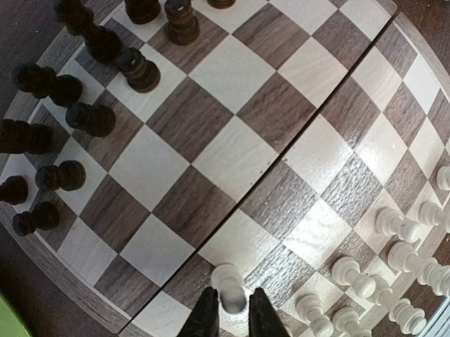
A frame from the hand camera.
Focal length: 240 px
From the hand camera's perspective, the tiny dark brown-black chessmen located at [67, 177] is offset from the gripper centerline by 4.7 cm up.
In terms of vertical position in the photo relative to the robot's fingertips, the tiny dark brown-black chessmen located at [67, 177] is further up.
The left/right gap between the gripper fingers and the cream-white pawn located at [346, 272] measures 6.0 cm right.
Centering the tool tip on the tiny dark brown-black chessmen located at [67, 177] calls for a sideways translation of 7.8 cm left.
